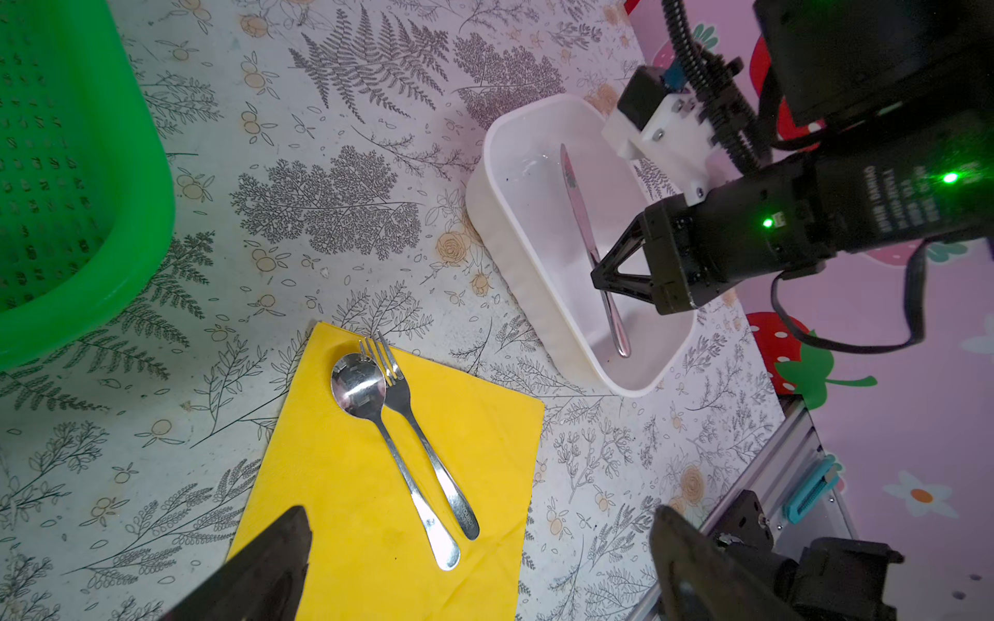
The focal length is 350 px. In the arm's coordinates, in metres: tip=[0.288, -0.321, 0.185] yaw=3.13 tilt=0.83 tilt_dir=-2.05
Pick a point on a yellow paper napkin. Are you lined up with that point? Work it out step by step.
Yellow paper napkin: pixel (350, 484)
Spot straight below the gripper: (368, 464)
Error right in the picture ≈ -0.012 m
Error up in the picture ≈ -0.011 m
Picture right, in the arm's axes = (cos(yaw), sin(yaw)) = (cos(3.13), sin(3.13)) = (-1.000, 0.012)
Picture up, in the arm's axes = (-sin(yaw), cos(yaw)) = (-0.012, -1.000)
Move = error right × picture right + error up × picture up = -0.012 × (-1.000, 0.012) + (-0.011) × (-0.012, -1.000) = (0.012, 0.011) m
Target = tip + move = (0.288, -0.321) + (0.012, 0.011) = (0.300, -0.310) m
Distance to move = √(0.012² + 0.011²) = 0.016 m
Lined up (within 0.02 m)? 0.016 < 0.02, so yes
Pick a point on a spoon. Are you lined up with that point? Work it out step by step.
Spoon: pixel (357, 387)
Spot straight below the gripper: (368, 464)
Error right in the picture ≈ -0.015 m
Error up in the picture ≈ 0.048 m
Picture right, in the arm's axes = (cos(yaw), sin(yaw)) = (cos(3.13), sin(3.13)) = (-1.000, 0.012)
Picture up, in the arm's axes = (-sin(yaw), cos(yaw)) = (-0.012, -1.000)
Move = error right × picture right + error up × picture up = -0.015 × (-1.000, 0.012) + 0.048 × (-0.012, -1.000) = (0.014, -0.048) m
Target = tip + move = (0.288, -0.321) + (0.014, -0.048) = (0.302, -0.369) m
Distance to move = √(0.014² + (-0.048)²) = 0.050 m
Lined up (within 0.02 m)? 0.050 ≥ 0.02, so no
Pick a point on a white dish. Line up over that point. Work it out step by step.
White dish: pixel (500, 237)
Spot straight below the gripper: (368, 464)
Error right in the picture ≈ 0.086 m
Error up in the picture ≈ 0.165 m
Picture right, in the arm's axes = (cos(yaw), sin(yaw)) = (cos(3.13), sin(3.13)) = (-1.000, 0.012)
Picture up, in the arm's axes = (-sin(yaw), cos(yaw)) = (-0.012, -1.000)
Move = error right × picture right + error up × picture up = 0.086 × (-1.000, 0.012) + 0.165 × (-0.012, -1.000) = (-0.088, -0.164) m
Target = tip + move = (0.288, -0.321) + (-0.088, -0.164) = (0.200, -0.485) m
Distance to move = √((-0.088)² + (-0.164)²) = 0.186 m
Lined up to begin with (within 0.02 m)? 0.186 ≥ 0.02, so no
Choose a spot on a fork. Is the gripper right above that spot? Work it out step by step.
Fork: pixel (400, 397)
Spot straight below the gripper: (368, 464)
Error right in the picture ≈ 0.020 m
Error up in the picture ≈ 0.043 m
Picture right, in the arm's axes = (cos(yaw), sin(yaw)) = (cos(3.13), sin(3.13)) = (-1.000, 0.012)
Picture up, in the arm's axes = (-sin(yaw), cos(yaw)) = (-0.012, -1.000)
Move = error right × picture right + error up × picture up = 0.020 × (-1.000, 0.012) + 0.043 × (-0.012, -1.000) = (-0.021, -0.043) m
Target = tip + move = (0.288, -0.321) + (-0.021, -0.043) = (0.267, -0.364) m
Distance to move = √((-0.021)² + (-0.043)²) = 0.048 m
Lined up (within 0.02 m)? 0.048 ≥ 0.02, so no
